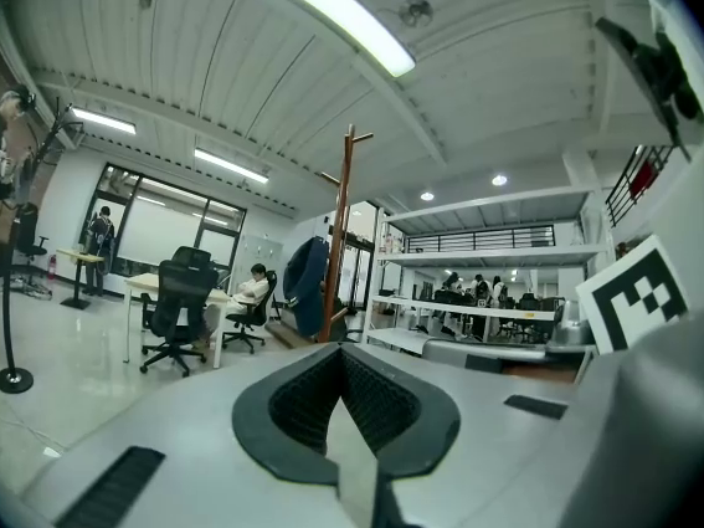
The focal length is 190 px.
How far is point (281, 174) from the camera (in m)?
3.245
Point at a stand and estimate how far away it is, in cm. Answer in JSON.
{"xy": [339, 236], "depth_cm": 62.2}
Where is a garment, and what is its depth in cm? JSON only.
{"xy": [304, 286], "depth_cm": 49.9}
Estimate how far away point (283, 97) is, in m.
1.656
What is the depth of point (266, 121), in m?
2.006
